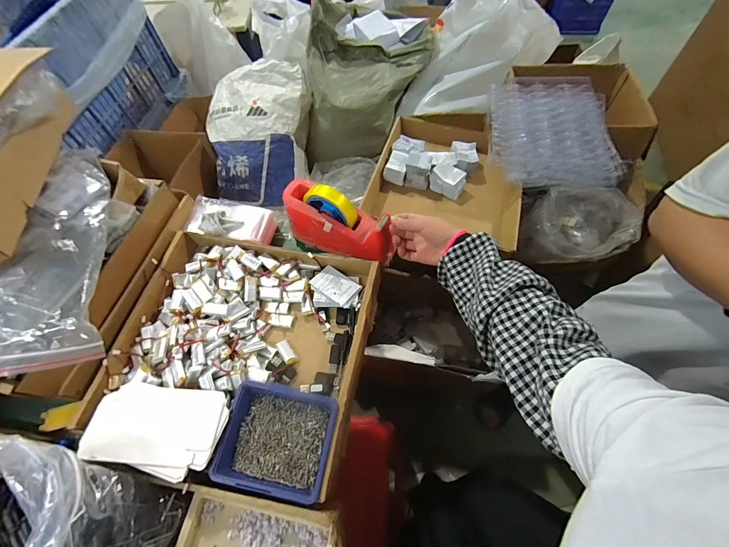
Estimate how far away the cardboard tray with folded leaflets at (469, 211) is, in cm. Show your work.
Edges: (362, 201), (522, 201)
True span: about 42.7 cm
Span in pixels = 522 - 362 = 160 px
Focal length: about 330 px
Distance = focal length * true span / span in pixels = 330 * 42.7 / 160 = 88.1 cm
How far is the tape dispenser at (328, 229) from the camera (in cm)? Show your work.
Edges: (283, 202), (393, 250)
True span: about 21.1 cm
Span in pixels = sqrt((393 - 283)^2 + (250 - 202)^2) = 120 px
Distance = focal length * true span / span in pixels = 330 * 21.1 / 120 = 58.0 cm
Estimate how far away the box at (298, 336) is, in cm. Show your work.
Edges: (96, 374), (345, 448)
True span: about 40.7 cm
Span in pixels = sqrt((345 - 96)^2 + (448 - 374)^2) = 260 px
Distance = focal length * true span / span in pixels = 330 * 40.7 / 260 = 51.7 cm
